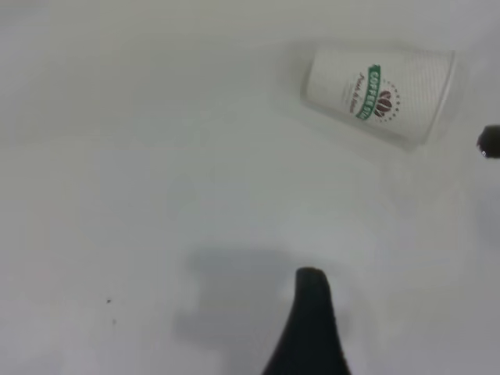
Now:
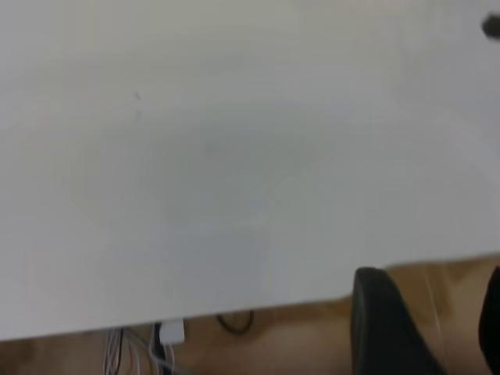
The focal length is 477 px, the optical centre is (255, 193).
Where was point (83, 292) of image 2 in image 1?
out of view
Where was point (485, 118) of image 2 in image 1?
[485, 253]
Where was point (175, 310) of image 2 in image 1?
out of view
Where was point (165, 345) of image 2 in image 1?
out of view
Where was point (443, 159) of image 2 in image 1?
[447, 311]
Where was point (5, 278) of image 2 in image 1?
out of view
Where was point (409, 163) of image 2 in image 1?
[411, 322]
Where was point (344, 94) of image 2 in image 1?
[327, 252]
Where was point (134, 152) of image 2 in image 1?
[116, 365]
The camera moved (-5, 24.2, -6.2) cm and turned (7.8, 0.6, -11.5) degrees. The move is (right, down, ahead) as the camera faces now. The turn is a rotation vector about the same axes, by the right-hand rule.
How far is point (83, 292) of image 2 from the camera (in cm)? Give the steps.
Match in image 1: out of view, so can't triangulate
Estimated depth ≈ 46.8 cm
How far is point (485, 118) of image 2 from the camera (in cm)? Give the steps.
Match in image 1: (485, 253)
Lens distortion: small
Corrected for the turn = (485, 253) rotated by (-7.8, -0.6, 11.5) degrees = (463, 366)
Shift in y = 366 - 118 = 248 px
Pixels from centre = 366 - 193 = 173 px
Depth = (focal length * move down - pixels from centre * move ahead) / shift = (477 * 24.2 - 173 * (-6.2)) / 248 = (11543.4 - (-1072.6)) / 248 = 12616 / 248 = 50.9 cm
